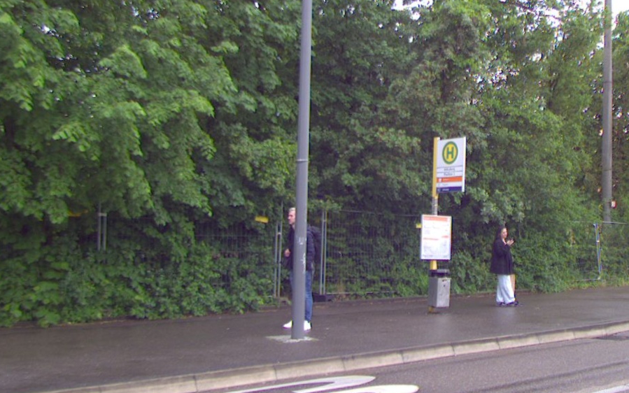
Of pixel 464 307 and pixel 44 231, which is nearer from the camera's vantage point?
pixel 44 231

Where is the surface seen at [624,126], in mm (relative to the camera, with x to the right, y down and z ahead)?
(11541, -2555, 24916)

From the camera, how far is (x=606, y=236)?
2220 cm

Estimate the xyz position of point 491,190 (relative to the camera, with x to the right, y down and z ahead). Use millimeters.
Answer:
(4639, -154, 17801)

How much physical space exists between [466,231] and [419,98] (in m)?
4.51

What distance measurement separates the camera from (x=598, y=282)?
66.9 ft

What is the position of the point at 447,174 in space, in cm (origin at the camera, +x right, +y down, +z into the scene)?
(260, -42, 1334)

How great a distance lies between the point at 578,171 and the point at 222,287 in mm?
15512

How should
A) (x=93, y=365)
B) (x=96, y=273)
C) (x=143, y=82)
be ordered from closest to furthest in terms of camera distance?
(x=93, y=365) < (x=143, y=82) < (x=96, y=273)

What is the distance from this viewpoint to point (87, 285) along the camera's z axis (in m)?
11.9

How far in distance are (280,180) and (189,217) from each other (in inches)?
73.6

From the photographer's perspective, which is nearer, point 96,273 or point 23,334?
point 23,334

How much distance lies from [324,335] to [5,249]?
17.9 feet

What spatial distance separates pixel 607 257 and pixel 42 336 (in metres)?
16.9

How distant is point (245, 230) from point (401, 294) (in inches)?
166

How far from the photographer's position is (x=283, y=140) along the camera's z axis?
13.9 metres

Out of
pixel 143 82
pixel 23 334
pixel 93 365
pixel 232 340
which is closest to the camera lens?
pixel 93 365

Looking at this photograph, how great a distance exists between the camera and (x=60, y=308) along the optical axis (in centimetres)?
1193

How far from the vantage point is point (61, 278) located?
1184 centimetres

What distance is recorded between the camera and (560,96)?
71.7ft

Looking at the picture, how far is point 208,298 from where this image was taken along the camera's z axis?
1321 centimetres

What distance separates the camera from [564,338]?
11125 millimetres
